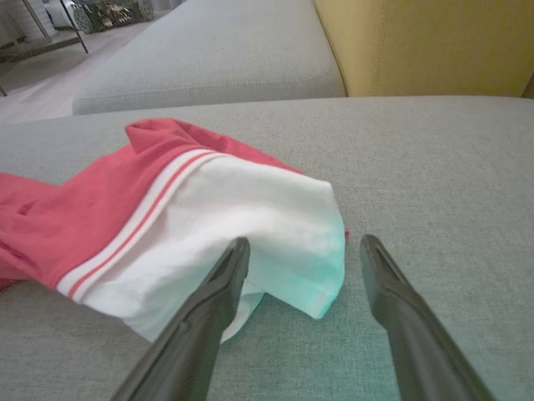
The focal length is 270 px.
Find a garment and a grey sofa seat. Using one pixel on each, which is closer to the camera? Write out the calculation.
Garment: at (118, 235), depth ~ 13.8 cm
Grey sofa seat: at (229, 50), depth ~ 55.3 cm
Compare the depths: 13.8 < 55.3
Closer: garment
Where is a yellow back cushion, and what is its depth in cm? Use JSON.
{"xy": [414, 46], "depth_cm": 42.0}
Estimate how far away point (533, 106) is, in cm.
33.7
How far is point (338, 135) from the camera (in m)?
0.28
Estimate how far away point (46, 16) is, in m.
2.40
